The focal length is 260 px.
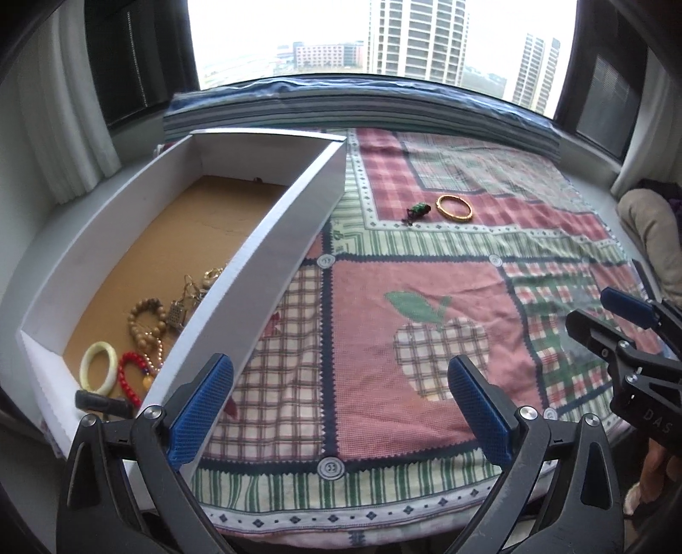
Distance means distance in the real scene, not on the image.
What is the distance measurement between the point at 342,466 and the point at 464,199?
1.449ft

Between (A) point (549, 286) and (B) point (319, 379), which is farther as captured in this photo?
(A) point (549, 286)

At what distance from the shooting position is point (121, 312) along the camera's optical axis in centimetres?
27.2

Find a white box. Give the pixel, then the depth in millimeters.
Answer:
(273, 239), 232 millimeters

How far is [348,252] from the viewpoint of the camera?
1.082 feet

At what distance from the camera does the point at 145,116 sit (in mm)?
540

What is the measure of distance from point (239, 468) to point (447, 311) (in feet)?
0.89

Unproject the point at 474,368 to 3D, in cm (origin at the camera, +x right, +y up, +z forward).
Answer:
(5.5, -3.5, 9.2)

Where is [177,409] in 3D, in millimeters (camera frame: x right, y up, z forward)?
(-53, -42, 67)

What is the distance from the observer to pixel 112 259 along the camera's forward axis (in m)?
0.31

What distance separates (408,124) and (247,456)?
0.71 m

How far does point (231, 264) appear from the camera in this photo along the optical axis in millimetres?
196

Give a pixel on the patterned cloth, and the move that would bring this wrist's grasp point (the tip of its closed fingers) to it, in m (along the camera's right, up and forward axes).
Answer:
(384,307), offset (0.051, 0.007, 0.157)

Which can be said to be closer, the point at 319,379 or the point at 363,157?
the point at 319,379

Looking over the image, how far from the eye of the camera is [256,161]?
396mm

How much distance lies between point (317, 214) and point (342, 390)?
0.21m

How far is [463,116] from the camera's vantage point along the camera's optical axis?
1.745 ft

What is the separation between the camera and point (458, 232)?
1.191ft

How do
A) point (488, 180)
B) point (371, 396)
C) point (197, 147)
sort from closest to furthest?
point (371, 396), point (197, 147), point (488, 180)
